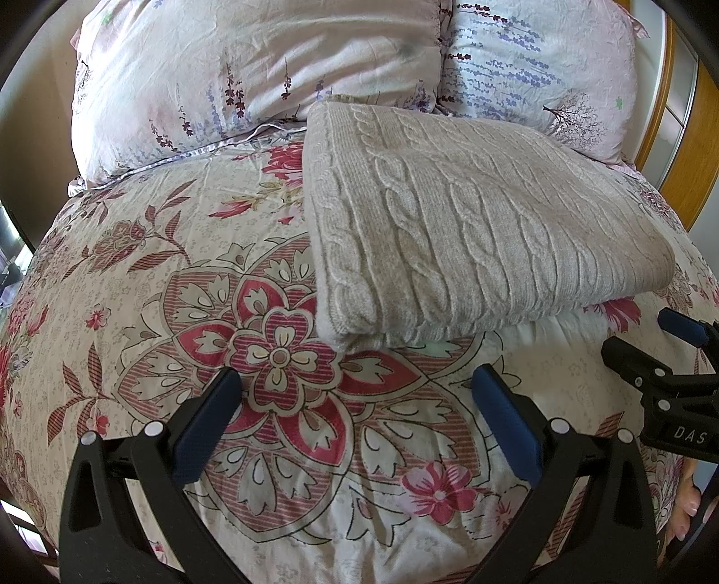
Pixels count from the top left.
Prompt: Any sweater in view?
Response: yes

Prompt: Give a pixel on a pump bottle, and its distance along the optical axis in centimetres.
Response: no pump bottle in view

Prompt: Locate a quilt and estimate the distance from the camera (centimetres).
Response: (157, 314), 12.3 centimeters

